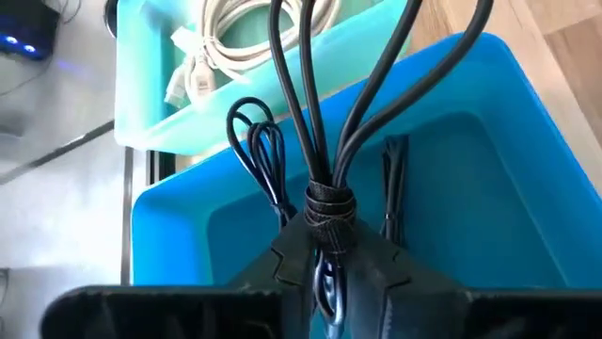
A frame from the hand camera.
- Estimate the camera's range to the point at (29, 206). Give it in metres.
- roughly 2.241 metres
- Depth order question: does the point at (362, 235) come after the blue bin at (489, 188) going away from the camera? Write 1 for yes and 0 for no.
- 0
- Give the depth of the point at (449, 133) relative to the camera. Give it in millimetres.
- roughly 199 millimetres
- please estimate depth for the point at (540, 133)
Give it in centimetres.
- roughly 13.2 centimetres
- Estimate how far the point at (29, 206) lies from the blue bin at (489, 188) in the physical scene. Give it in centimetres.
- roughly 298.7 centimetres
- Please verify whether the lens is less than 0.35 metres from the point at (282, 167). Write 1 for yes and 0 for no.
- 1
